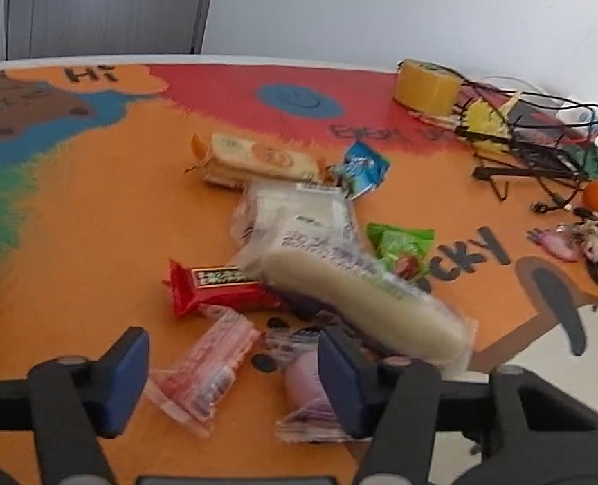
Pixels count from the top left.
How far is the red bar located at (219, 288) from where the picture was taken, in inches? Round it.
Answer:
10 in from the camera.
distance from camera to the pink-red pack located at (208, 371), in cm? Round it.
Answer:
Roughly 20 cm.
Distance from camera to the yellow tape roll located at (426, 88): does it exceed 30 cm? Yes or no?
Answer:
Yes
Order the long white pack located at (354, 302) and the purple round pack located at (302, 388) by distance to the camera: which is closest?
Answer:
Going with the purple round pack.
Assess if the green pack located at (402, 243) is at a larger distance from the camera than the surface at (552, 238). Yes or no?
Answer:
No
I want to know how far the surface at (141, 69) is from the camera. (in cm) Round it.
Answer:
It's 50 cm away.
